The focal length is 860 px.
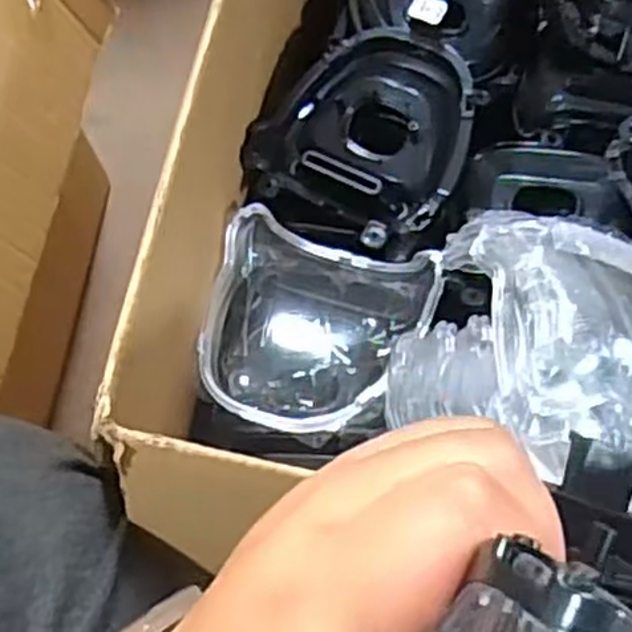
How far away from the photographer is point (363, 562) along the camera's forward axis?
16.2 centimetres

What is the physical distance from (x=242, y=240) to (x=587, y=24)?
0.264 meters

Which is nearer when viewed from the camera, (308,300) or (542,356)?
(542,356)

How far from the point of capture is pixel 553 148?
0.572 m

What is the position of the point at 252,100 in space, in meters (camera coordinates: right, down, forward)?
(-0.041, -0.141, 0.562)

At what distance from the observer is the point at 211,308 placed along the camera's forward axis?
0.514 metres

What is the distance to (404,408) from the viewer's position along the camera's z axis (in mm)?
440

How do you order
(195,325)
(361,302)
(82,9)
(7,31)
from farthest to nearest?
(82,9) → (7,31) → (361,302) → (195,325)

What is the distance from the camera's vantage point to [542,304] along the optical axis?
1.300ft

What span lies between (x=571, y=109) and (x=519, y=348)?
0.237m

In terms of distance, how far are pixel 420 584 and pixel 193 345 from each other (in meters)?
0.347

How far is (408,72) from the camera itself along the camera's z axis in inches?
21.79

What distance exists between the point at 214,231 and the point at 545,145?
0.232 metres

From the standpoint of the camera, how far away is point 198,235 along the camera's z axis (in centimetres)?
47.2

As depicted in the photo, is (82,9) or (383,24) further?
(82,9)

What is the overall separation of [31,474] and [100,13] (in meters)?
0.418

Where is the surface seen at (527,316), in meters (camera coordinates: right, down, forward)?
(0.098, 0.000, 0.396)

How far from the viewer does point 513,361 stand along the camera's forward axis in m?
0.391

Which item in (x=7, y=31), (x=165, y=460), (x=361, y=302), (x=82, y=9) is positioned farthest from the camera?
(x=82, y=9)

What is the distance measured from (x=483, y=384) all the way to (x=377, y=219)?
17.6cm

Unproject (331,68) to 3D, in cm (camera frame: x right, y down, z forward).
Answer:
(1.0, -16.2, 56.1)

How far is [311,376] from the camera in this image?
523mm

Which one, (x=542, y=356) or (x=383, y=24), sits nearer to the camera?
(x=542, y=356)
